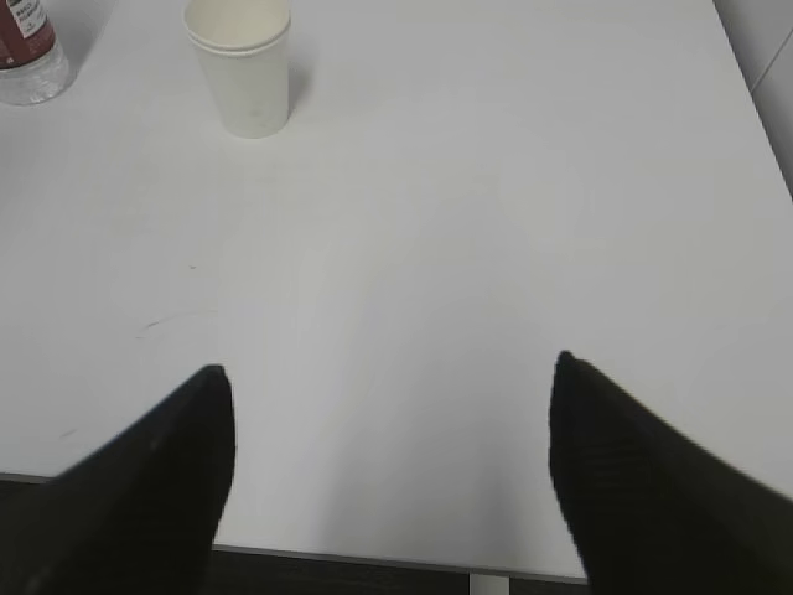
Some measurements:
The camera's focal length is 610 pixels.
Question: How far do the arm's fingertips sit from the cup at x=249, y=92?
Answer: It measures 0.359 m.

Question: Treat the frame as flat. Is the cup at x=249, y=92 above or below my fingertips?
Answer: In the frame, the cup at x=249, y=92 is above the fingertips.

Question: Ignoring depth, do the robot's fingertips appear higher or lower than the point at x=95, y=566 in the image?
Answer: The robot's fingertips are higher in the image.

